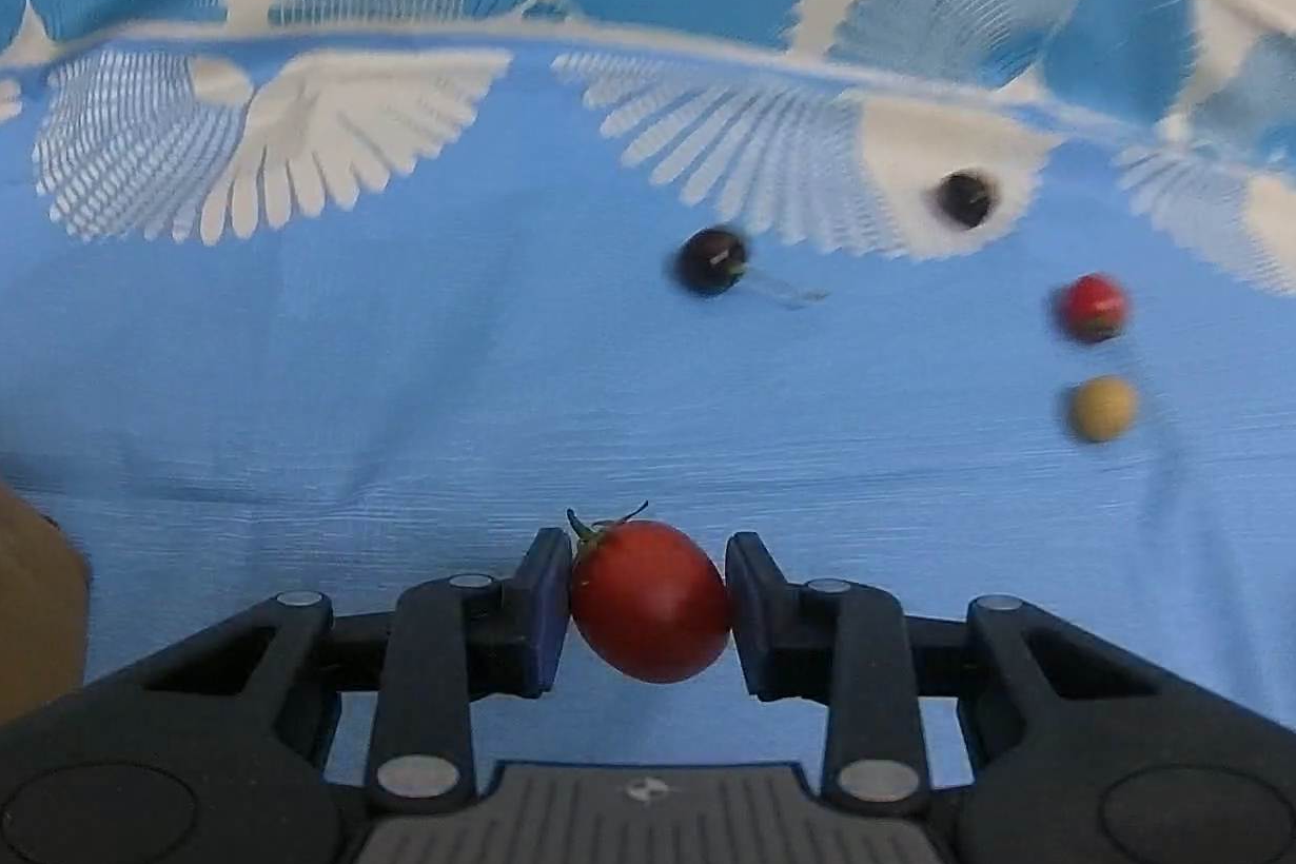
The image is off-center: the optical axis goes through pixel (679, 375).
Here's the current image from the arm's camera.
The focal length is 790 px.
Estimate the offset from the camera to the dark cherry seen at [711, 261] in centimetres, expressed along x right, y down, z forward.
(2.2, -3.7, 29.4)
